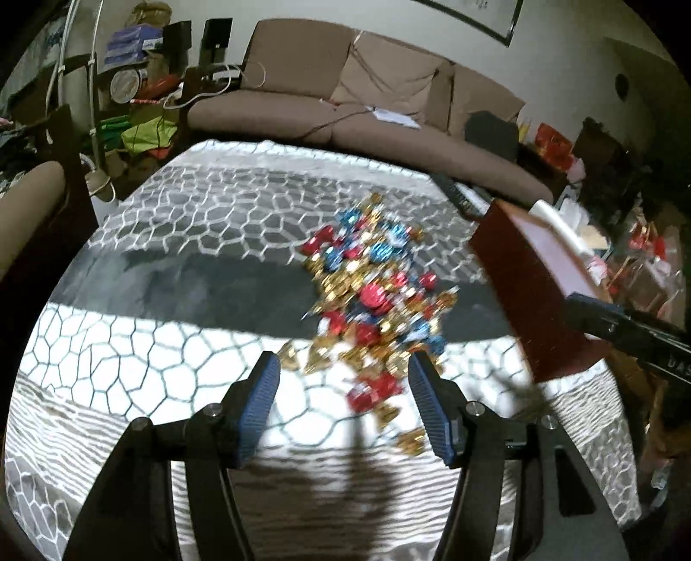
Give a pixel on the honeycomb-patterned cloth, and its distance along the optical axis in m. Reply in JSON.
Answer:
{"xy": [182, 225], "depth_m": 0.286}

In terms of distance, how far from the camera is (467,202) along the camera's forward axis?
0.500 m

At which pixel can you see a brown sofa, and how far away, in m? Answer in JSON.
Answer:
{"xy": [346, 99], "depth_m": 1.126}

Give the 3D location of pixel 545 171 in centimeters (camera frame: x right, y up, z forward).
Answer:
(120.5, 70.8, 114.7)

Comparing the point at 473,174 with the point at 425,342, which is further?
the point at 473,174

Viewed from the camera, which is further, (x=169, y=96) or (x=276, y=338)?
(x=169, y=96)

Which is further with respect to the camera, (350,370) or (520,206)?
(520,206)

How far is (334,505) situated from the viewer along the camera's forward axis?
0.138m

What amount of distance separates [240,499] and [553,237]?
0.554 metres

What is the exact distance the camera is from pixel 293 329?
229 millimetres

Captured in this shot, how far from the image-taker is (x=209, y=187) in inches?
13.89

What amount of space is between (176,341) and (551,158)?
7.640 ft

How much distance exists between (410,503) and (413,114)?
5.103 feet

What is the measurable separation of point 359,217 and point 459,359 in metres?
0.214

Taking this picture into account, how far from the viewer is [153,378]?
16.3 cm

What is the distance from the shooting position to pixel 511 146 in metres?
1.255

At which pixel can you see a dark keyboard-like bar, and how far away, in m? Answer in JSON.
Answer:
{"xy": [464, 196], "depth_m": 0.516}

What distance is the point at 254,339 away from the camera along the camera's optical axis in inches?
8.40

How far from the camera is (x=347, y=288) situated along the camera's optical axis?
24.6cm

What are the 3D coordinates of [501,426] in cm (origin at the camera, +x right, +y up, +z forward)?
(4.8, -4.2, 6.4)
